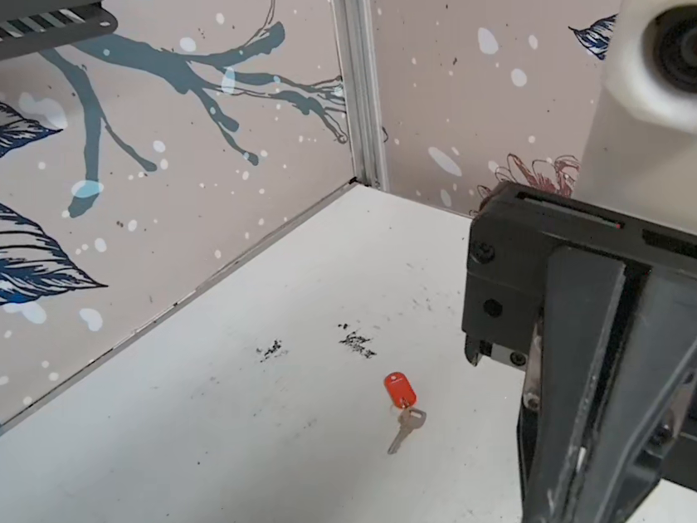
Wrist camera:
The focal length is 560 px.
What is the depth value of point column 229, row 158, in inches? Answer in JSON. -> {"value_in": 31.7}
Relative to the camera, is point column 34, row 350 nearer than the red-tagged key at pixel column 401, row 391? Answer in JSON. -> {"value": false}
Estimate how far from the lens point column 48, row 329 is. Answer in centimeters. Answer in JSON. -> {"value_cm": 69.3}
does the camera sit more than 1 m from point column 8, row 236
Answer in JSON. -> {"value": false}
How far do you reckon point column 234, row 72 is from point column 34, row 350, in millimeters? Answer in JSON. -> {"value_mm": 362}
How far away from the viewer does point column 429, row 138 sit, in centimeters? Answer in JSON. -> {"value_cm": 89.3}
